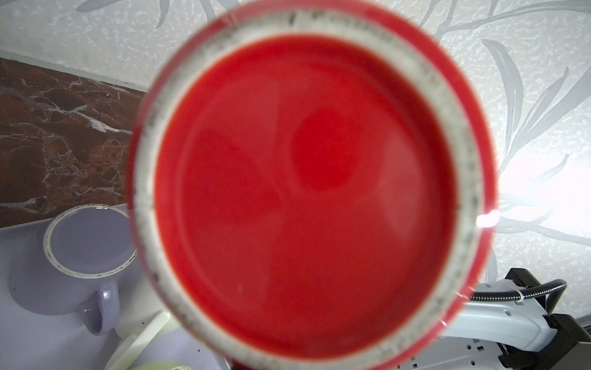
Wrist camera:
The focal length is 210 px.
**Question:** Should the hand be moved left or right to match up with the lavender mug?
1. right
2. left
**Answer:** 2

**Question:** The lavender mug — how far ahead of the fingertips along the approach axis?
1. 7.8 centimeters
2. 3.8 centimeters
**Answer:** 1

